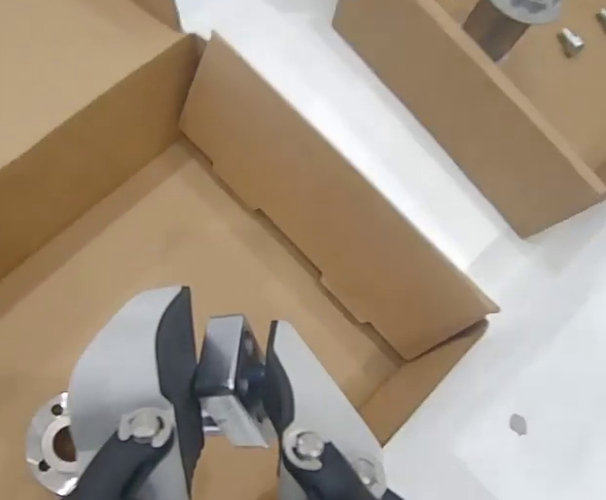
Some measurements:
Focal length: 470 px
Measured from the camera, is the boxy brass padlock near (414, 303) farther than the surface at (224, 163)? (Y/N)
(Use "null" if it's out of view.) null
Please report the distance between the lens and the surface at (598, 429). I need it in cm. around 31.5 cm
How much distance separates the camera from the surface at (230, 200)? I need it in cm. around 30.3 cm
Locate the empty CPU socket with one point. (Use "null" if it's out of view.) null
